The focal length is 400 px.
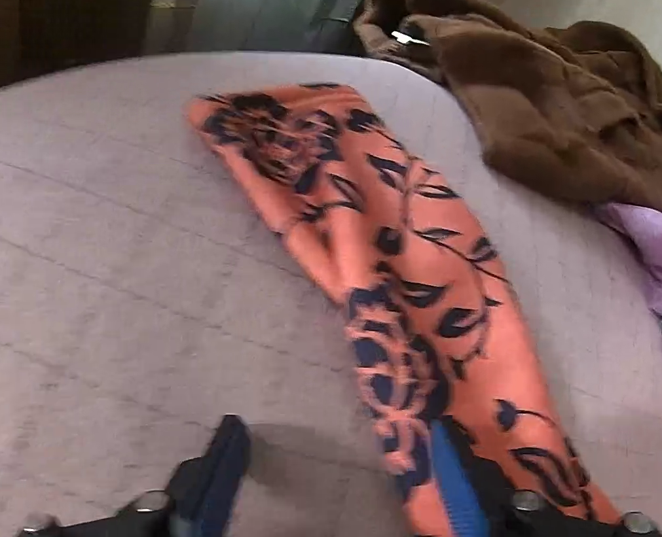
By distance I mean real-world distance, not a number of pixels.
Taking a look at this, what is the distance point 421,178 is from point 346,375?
0.106m

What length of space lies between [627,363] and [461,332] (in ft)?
0.687

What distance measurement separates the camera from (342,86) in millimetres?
222

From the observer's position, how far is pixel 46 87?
6.25 inches

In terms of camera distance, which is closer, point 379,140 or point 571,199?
point 379,140

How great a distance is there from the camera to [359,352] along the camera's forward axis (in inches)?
5.04

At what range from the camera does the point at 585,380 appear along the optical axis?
0.208 m

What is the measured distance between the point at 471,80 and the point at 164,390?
1.096 ft

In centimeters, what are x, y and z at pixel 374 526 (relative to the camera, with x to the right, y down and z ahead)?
(1.5, 8.5, 11.2)

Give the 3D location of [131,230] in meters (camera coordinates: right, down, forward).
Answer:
(-0.074, -0.016, 0.135)

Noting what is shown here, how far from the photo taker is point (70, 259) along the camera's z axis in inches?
4.67

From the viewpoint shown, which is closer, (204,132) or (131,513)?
(131,513)

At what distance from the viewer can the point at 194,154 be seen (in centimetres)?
16.9

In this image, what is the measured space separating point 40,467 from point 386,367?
0.111m

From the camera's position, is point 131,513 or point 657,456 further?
point 657,456

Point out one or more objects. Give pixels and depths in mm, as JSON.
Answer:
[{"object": "pale quilted bed", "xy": [43, 277], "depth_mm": 111}]

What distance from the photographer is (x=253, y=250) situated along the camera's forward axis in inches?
6.04

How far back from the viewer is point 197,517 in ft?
0.216
